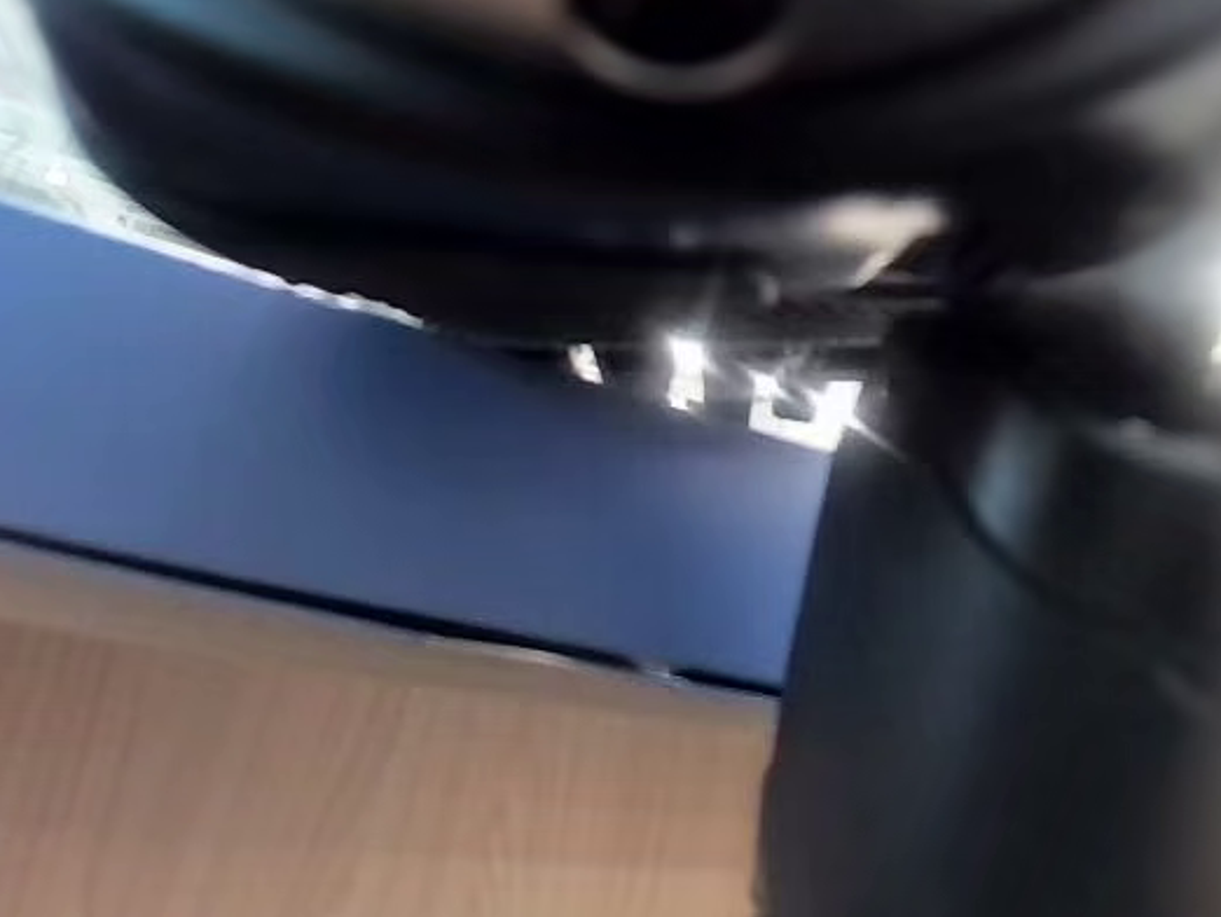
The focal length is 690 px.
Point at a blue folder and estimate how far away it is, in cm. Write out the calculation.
Position in the image: (270, 473)
Endpoints: (299, 599), (384, 322)
Span in pixels = sqrt((384 - 299)^2 + (599 - 322)^2) = 290 px
Actual span: about 2.6 cm
Depth = focal length * actual span / span in pixels = 690 * 2.6 / 290 = 6.2 cm
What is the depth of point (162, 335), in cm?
5.8
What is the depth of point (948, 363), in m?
0.050
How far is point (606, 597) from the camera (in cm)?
6.5
